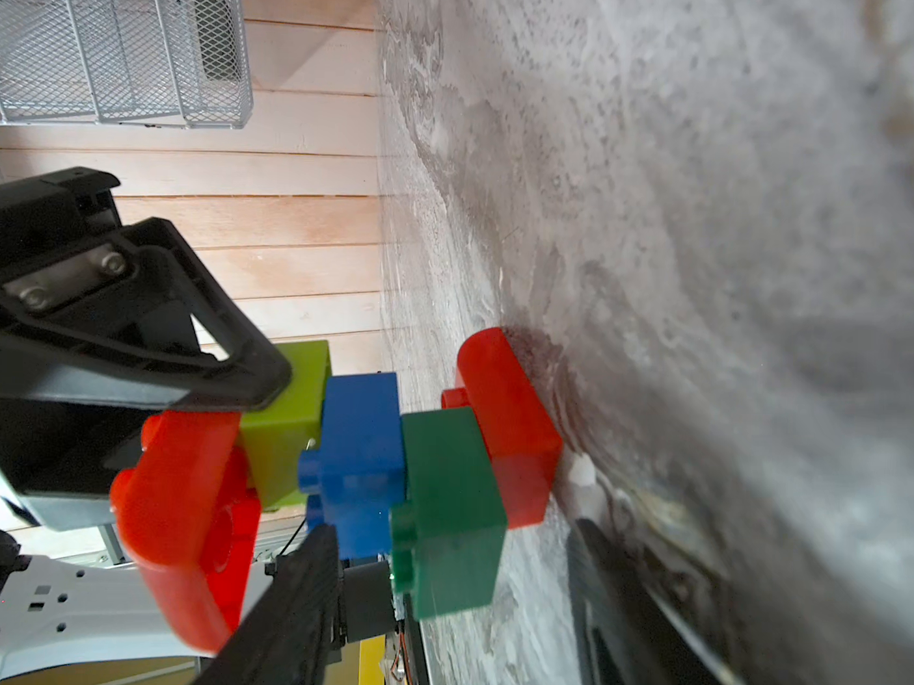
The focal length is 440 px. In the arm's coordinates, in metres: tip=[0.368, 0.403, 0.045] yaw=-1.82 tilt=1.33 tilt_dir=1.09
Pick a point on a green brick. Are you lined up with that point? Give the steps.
Green brick: pixel (448, 528)
Where the gripper would land if lowered vertically: (459, 548)
Gap right in the picture ≈ 0.005 m (measured parallel to the ground, though from here the point appears left of the landing spot)
Gap up in the picture ≈ 0.009 m
Picture right, in the arm's axes = (cos(yaw), sin(yaw)) = (cos(-1.82), sin(-1.82)) = (-0.247, -0.969)
Picture up, in the arm's axes = (-sin(yaw), cos(yaw)) = (0.969, -0.247)
Move = gap right × picture right + gap up × picture up = 0.005 × (-0.247, -0.969) + 0.009 × (0.969, -0.247) = (0.007, -0.007) m
New position = tip + move = (0.368, 0.403) + (0.007, -0.007) = (0.375, 0.396) m
Length of the move = √(0.007² + (-0.007)²) = 0.010 m
Lined up (within 0.02 m)? 0.010 < 0.02, so yes
